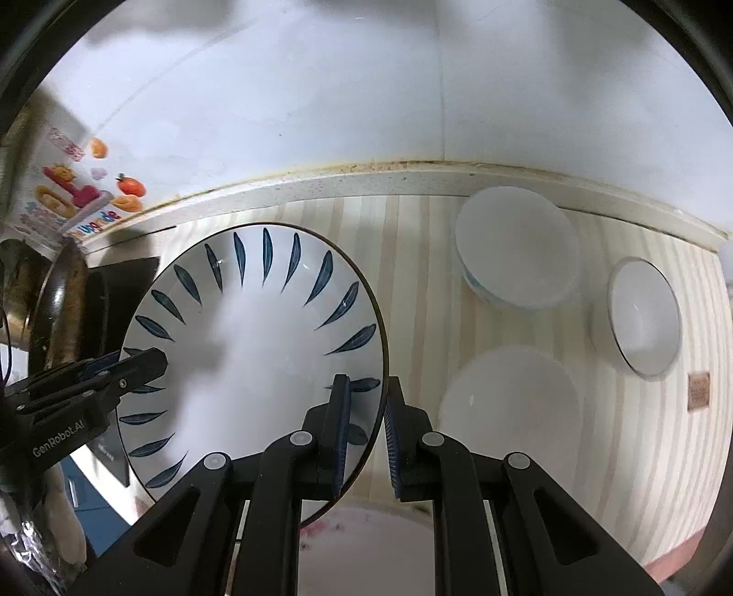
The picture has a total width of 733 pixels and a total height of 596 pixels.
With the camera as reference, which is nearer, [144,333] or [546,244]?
[144,333]

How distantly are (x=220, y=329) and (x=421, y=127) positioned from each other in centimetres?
24.2

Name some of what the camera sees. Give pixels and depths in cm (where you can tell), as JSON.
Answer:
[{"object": "dark pan", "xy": [64, 312]}, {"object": "white wall", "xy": [367, 92], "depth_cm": 18.2}, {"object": "pinkish white dish", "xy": [367, 550], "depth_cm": 19.7}, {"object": "dark-rimmed white bowl", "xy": [642, 317]}]

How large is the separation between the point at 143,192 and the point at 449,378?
0.513 metres

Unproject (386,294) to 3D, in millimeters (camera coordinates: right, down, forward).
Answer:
(22, -21, 281)

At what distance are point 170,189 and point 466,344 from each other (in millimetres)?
451

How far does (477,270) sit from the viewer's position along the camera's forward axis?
0.676 feet

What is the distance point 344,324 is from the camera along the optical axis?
0.505 feet

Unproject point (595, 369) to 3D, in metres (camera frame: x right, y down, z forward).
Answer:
(0.236, 0.056, 0.213)

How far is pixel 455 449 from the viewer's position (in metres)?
0.072

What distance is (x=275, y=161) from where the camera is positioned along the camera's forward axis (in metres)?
0.279

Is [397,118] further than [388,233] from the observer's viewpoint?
No

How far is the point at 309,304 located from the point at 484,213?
0.166m

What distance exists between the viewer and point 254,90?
0.584ft

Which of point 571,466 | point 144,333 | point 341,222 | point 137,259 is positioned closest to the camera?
point 144,333

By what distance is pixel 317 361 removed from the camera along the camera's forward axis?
0.163 m

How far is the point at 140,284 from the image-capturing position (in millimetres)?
385

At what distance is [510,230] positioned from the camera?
0.686 ft
